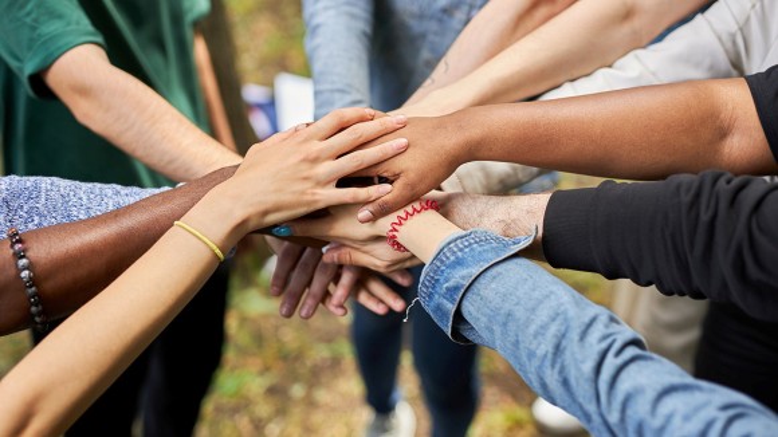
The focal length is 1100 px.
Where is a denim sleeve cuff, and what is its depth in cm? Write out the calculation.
Location: (462, 275)
Opposite edges: (432, 318), (492, 233)
Size in the image = sqrt((492 - 432)^2 + (318 - 233)^2) = 104 px
Physical size: about 8.4 cm
Distance from the camera = focal length * physical size / size in the image = 1100 * 8.4 / 104 = 88.8 cm
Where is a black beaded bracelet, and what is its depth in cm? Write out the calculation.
Location: (27, 280)
Opposite edges: (12, 228), (43, 331)
Size in the image = sqrt((43 - 12)^2 + (331 - 228)^2) = 108 px
Physical size: about 8.7 cm
Distance from the camera = focal length * physical size / size in the image = 1100 * 8.7 / 108 = 88.6 cm
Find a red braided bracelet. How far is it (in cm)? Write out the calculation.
Location: (405, 219)
Opposite edges: (386, 243), (428, 200)
Size in the image = sqrt((428 - 386)^2 + (243 - 200)^2) = 60 px
Physical size: about 5.4 cm
Distance from the camera = focal length * physical size / size in the image = 1100 * 5.4 / 60 = 99.0 cm
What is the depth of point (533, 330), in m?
0.813
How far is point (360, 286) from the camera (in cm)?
113.2
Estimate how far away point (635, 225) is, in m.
0.870
